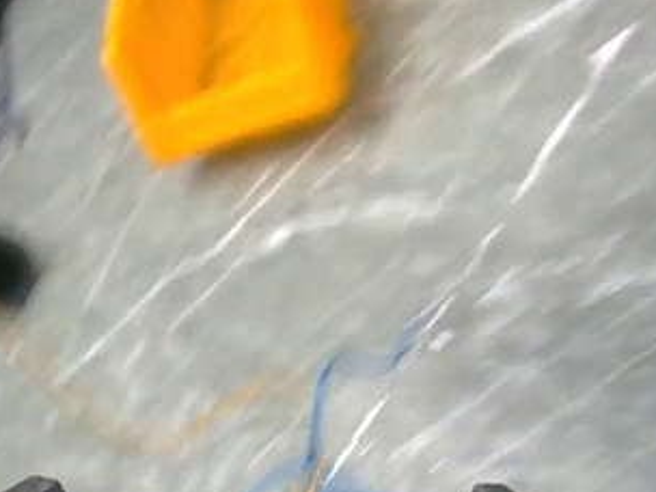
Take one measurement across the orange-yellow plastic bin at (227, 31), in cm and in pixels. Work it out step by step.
Physical size ≈ 13.2 cm
Edge pixels: (108, 16), (346, 16)
Size in pixels = 346 - 108 = 238 px
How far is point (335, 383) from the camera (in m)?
0.46
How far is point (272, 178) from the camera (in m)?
0.53
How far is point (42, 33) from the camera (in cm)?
69.5
